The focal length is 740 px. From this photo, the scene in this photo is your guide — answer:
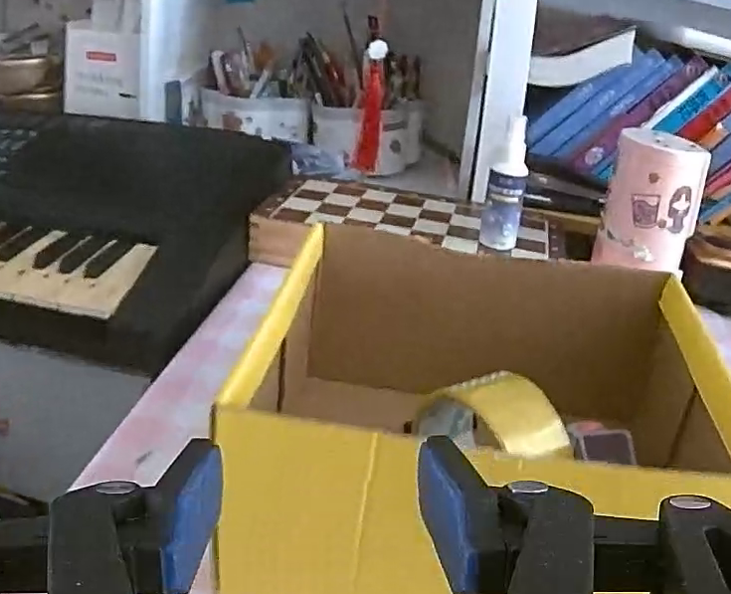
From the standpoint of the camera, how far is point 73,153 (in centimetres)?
74.8

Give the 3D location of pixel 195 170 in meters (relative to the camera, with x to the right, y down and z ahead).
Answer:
(-0.172, -0.128, 0.733)

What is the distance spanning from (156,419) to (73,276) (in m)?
0.20

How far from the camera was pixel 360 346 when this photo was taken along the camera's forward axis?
1.627 ft

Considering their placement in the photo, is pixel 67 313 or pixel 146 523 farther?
pixel 67 313

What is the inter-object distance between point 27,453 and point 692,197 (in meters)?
1.05

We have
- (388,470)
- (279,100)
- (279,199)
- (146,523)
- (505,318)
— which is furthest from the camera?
(279,100)

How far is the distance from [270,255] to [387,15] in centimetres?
45.1

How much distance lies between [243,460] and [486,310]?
23.1 cm

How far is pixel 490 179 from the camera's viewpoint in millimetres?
622

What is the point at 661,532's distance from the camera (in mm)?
90

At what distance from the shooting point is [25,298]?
0.55 metres

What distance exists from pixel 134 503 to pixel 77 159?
2.361 ft

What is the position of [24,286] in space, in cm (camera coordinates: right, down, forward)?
(-27.8, -0.8, 56.2)

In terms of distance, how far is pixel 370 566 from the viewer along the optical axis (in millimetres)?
304

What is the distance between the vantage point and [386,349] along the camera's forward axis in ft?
1.62

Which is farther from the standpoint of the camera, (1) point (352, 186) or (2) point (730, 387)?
(1) point (352, 186)

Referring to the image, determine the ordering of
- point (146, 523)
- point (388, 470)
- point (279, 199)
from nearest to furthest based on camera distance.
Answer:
1. point (146, 523)
2. point (388, 470)
3. point (279, 199)

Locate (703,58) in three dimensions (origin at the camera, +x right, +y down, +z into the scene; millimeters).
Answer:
(383, -264, 743)

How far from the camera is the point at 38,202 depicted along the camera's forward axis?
0.66m

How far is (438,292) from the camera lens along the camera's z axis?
47.2cm

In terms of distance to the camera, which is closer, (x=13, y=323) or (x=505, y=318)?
(x=505, y=318)

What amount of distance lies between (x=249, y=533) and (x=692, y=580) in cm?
25.7
